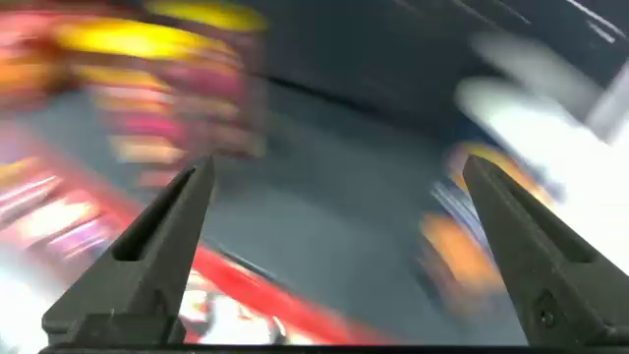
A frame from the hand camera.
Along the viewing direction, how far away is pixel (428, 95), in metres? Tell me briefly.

Pixel (428, 95) has a depth from the camera of 0.434 metres.

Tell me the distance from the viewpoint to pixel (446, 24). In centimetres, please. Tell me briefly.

Looking through the camera, pixel (446, 24) is about 37.6 centimetres away.

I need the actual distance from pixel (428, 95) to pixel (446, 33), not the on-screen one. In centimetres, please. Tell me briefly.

The distance from pixel (428, 95) to pixel (446, 33) is 8.0 centimetres.

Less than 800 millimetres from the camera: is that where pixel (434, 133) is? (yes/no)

Yes.

